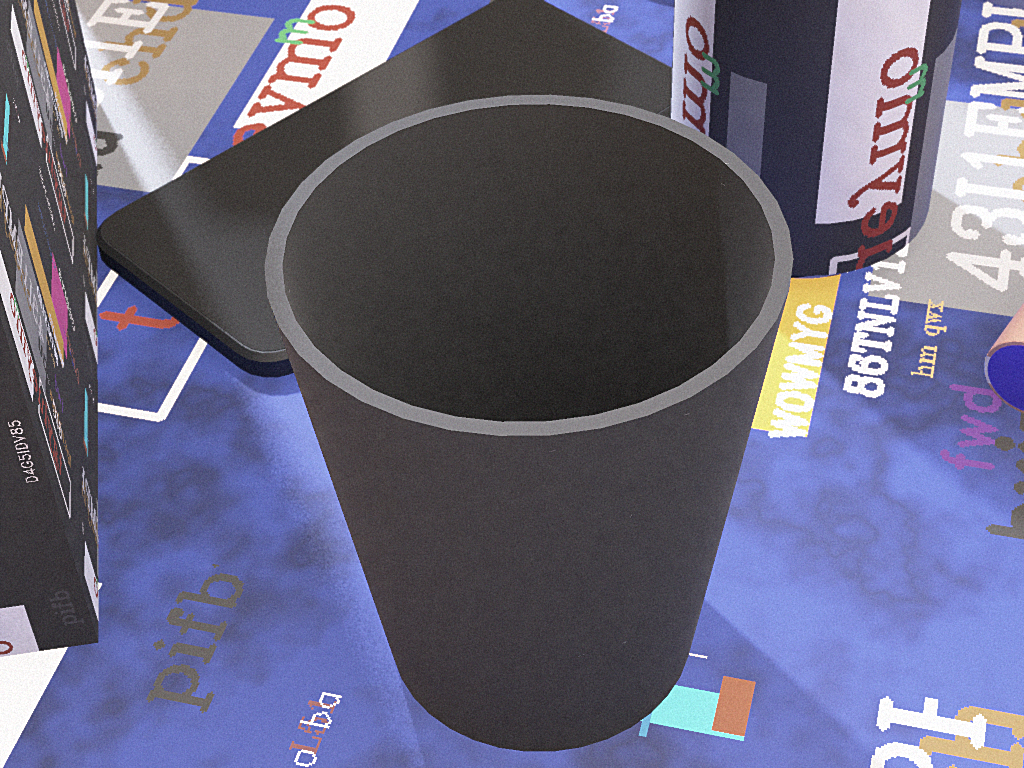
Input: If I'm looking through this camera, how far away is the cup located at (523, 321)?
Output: 36.9 centimeters.
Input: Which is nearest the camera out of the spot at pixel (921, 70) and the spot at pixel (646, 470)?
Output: The spot at pixel (646, 470).
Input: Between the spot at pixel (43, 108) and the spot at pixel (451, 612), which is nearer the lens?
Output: The spot at pixel (451, 612).
